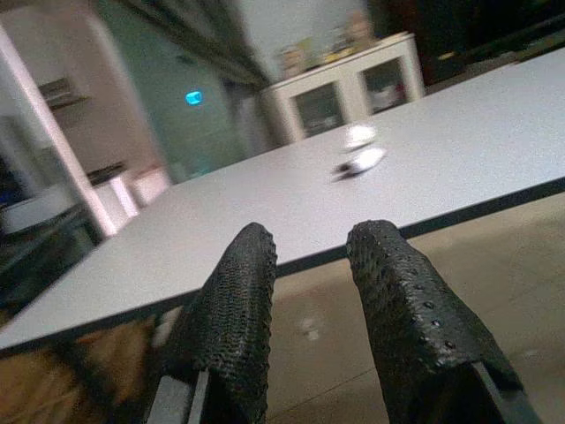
Operator: How far into the scene is the spot at 236,264, counting from the camera?
Robot: I'd estimate 0.076 m.
Operator: I want to know how far the spot at 399,282 is from the camera.
Robot: The depth is 0.068 m.
Operator: Please tell me the depth of the spot at 387,245 as seen from the camera.
Robot: 0.081 m, roughly.
